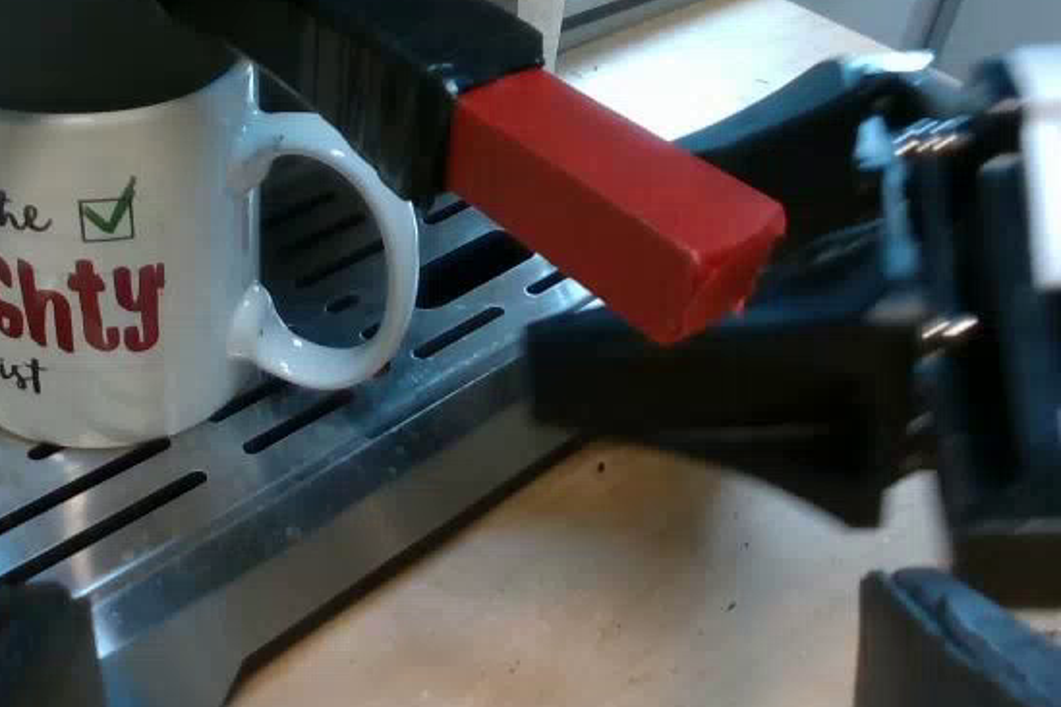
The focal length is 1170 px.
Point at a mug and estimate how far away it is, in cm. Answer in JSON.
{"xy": [87, 145], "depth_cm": 23.7}
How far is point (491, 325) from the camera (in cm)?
35.0
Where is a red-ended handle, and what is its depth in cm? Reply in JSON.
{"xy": [663, 236], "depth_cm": 15.0}
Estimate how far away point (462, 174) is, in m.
0.17
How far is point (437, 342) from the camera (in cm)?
34.4
